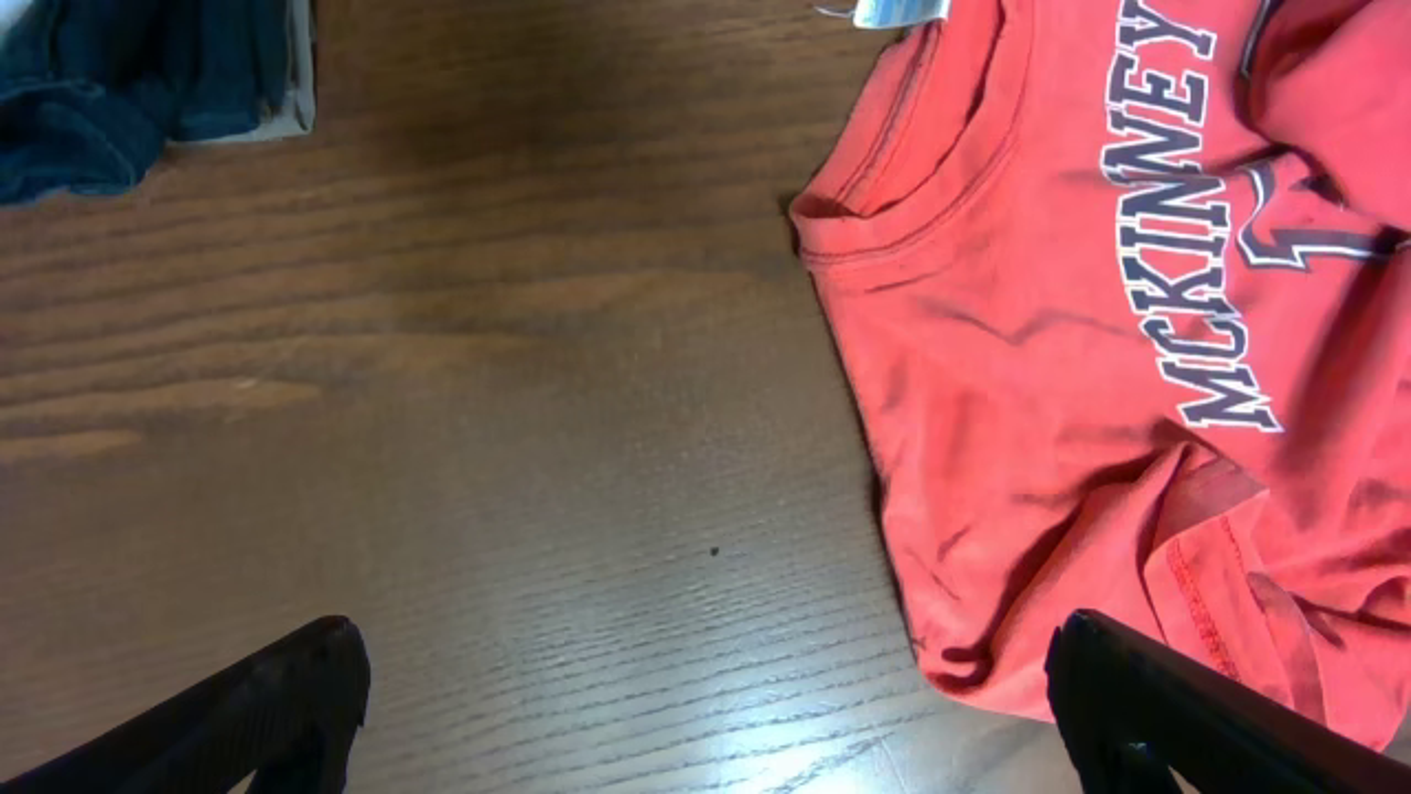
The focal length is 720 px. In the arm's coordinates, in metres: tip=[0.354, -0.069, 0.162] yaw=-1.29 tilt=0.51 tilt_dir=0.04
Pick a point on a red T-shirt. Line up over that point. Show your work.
Red T-shirt: at (1105, 206)
Going straight down, the gripper lands at: (644, 505)
Offset right in the image ~ 0.181 m
Offset up in the image ~ 0.119 m
Image right, in the arm's axes = (cos(yaw), sin(yaw)) = (cos(-1.29), sin(-1.29)) = (0.277, -0.961)
Image up, in the arm's axes = (-sin(yaw), cos(yaw)) = (0.961, 0.277)
Move = offset right * image right + offset up * image up = 0.181 * (0.277, -0.961) + 0.119 * (0.961, 0.277) = (0.164, -0.141) m
New position = tip + move = (0.354, -0.069) + (0.164, -0.141) = (0.518, -0.210) m
Length of the move = sqrt(0.164**2 + (-0.141)**2) = 0.216 m
Lined up already (within 0.02 m)? 0.216 >= 0.02, so no
